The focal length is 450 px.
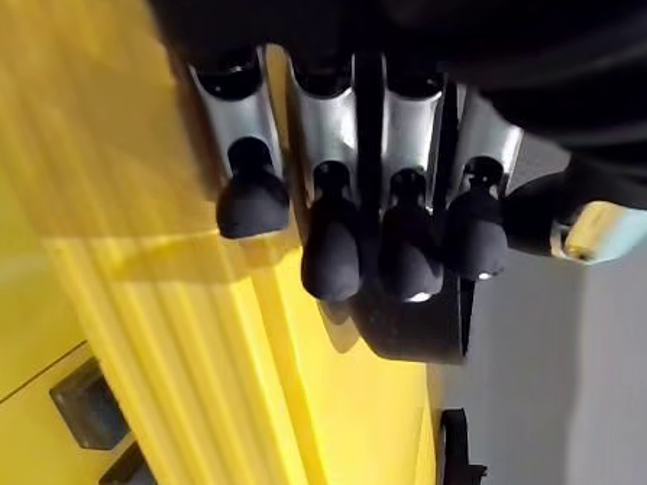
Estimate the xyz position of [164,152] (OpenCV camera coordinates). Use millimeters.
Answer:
(-35, -19, 107)

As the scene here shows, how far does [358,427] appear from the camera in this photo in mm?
171

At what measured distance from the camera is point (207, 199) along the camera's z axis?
107 mm

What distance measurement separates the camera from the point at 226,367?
0.12 metres

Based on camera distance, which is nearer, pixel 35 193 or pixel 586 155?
pixel 586 155

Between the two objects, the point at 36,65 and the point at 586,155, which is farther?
the point at 36,65

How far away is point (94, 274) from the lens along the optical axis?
121mm

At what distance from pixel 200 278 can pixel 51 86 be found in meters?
0.05

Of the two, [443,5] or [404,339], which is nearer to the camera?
[443,5]

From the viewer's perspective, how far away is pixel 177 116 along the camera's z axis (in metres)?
0.10

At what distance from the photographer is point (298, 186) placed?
12.6 cm

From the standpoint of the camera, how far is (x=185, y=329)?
0.12m

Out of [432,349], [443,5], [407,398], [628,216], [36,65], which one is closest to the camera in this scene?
[443,5]

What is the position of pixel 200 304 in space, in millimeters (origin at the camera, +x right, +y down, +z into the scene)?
(-31, 16, 115)

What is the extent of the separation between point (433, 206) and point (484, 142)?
0.090 feet

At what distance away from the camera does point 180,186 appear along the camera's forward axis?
0.11 meters

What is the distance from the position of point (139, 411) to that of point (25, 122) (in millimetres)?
81

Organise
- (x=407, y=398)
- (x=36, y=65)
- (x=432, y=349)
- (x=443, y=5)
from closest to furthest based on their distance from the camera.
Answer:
1. (x=443, y=5)
2. (x=36, y=65)
3. (x=432, y=349)
4. (x=407, y=398)

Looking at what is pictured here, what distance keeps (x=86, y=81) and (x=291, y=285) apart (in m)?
0.06

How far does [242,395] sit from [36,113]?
0.269ft

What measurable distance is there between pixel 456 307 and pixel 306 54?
0.327 ft

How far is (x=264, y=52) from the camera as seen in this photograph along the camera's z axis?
9.8 cm

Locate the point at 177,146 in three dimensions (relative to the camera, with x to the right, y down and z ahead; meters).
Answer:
(-0.031, -0.020, 0.105)
